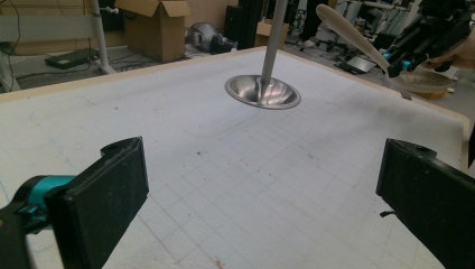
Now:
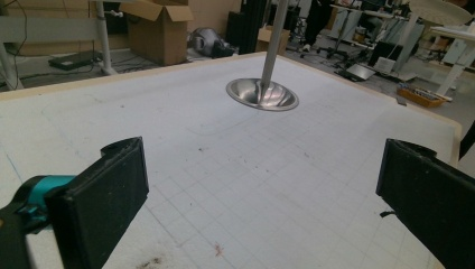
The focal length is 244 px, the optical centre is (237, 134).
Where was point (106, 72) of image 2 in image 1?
[104, 70]
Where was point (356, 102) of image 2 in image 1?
[360, 97]
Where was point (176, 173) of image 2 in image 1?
[173, 180]
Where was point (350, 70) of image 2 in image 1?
[350, 62]
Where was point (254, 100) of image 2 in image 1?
[255, 98]
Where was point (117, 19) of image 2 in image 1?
[112, 16]
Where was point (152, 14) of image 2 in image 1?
[149, 9]
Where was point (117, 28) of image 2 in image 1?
[113, 25]
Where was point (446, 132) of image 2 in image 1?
[453, 127]
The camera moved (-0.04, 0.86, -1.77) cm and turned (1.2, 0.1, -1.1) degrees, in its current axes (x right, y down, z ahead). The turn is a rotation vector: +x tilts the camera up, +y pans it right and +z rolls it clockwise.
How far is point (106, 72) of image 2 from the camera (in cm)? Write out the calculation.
Same point in image 1: (104, 70)
Lens distortion: small
Corrected for the turn = (104, 70) rotated by (-1.2, -0.1, 1.1) degrees = (105, 73)
Disparity in x = 105 − 106 = -1 px, too small to triangulate
Depth ≈ 189.4 cm
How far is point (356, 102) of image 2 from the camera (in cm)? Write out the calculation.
Same point in image 1: (360, 97)
Lens distortion: small
Corrected for the turn = (360, 97) rotated by (-1.2, -0.1, 1.1) degrees = (360, 105)
Disparity in x = 360 − 356 = 4 px, too small to triangulate
Depth ≈ 54.9 cm
